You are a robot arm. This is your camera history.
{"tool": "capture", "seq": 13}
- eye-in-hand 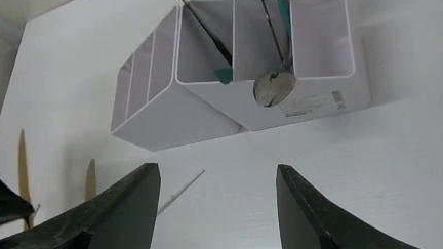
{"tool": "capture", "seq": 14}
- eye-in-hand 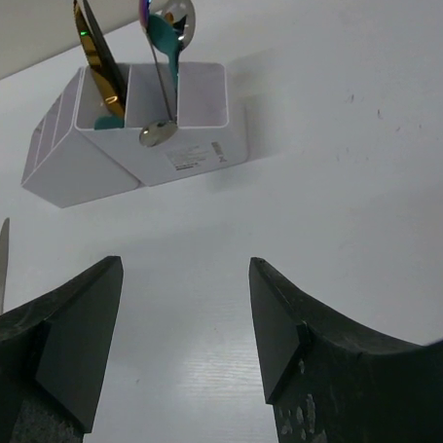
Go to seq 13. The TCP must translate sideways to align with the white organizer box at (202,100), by 0.024 metres to the left.
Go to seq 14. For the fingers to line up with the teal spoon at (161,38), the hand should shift 0.035 metres to the left.
